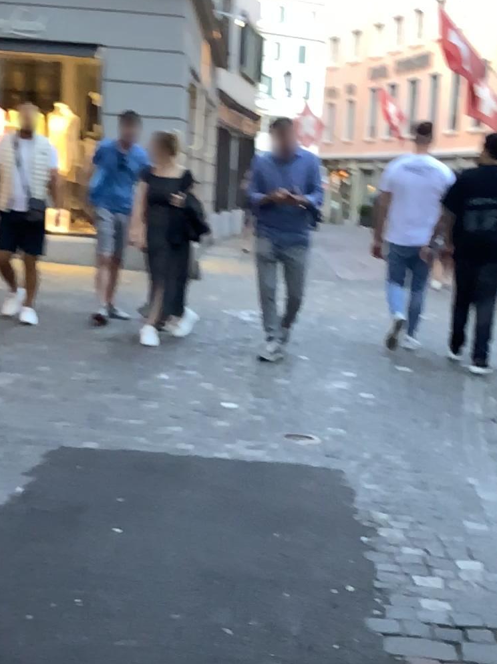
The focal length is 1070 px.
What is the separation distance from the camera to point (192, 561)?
3435 millimetres

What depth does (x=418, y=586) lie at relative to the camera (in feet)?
11.0

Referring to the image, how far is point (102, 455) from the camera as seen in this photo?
4601 mm

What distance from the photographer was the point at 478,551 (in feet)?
12.2

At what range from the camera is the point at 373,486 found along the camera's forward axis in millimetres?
4439

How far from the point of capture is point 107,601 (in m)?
3.07
